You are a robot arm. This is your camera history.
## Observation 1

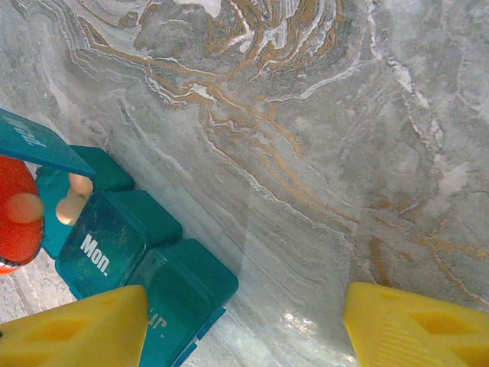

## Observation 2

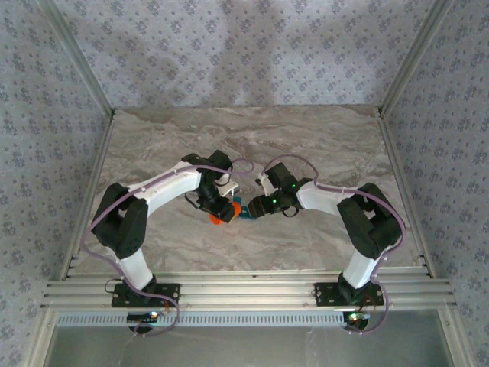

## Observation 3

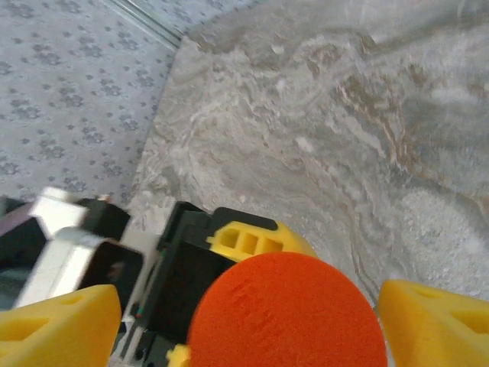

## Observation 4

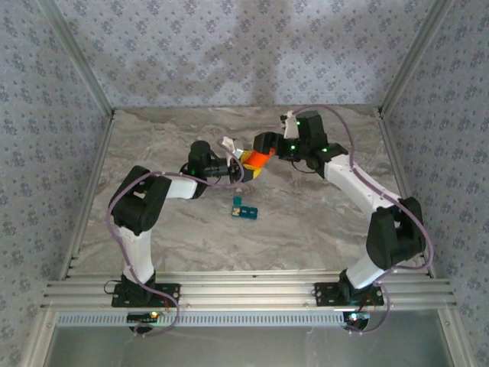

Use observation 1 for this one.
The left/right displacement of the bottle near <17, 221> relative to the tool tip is 6.6 centimeters left.
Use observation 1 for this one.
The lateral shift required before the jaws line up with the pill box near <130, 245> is 3.8 centimeters left.
